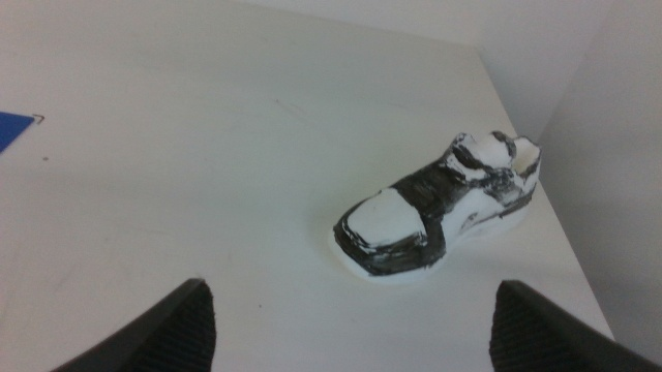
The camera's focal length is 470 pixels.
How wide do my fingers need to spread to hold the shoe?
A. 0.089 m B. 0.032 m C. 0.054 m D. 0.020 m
C.
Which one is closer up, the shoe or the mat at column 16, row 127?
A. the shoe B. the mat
A.
